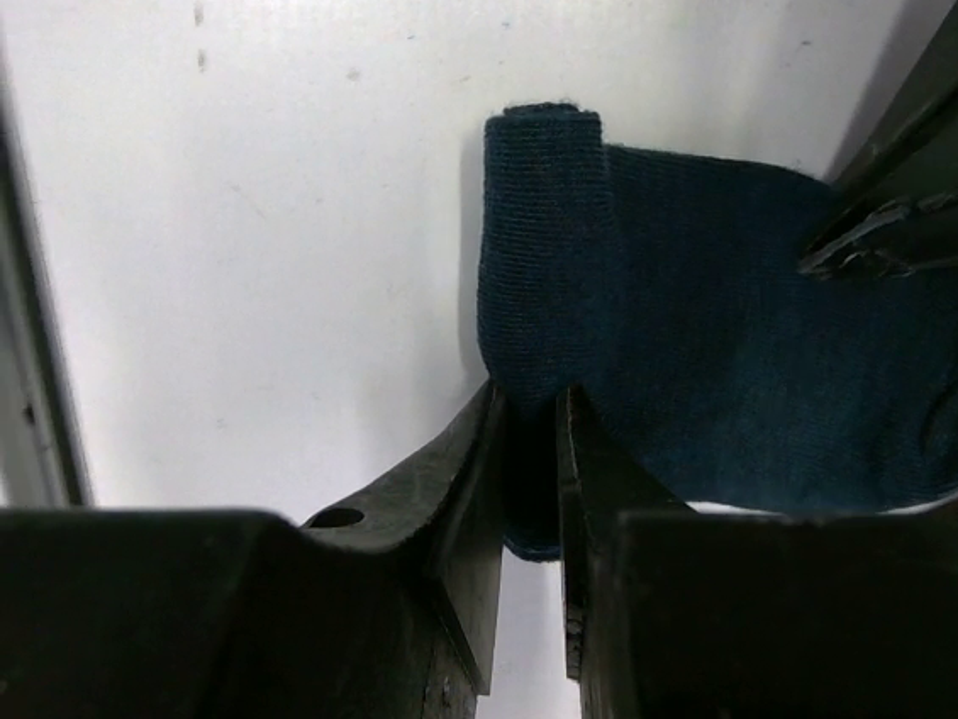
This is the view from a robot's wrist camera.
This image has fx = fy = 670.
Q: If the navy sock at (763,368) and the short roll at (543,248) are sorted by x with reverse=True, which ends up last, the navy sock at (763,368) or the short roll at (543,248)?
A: the short roll
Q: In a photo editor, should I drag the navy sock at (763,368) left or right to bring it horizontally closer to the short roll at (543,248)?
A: left
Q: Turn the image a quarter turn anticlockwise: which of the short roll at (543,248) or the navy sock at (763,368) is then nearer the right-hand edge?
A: the navy sock
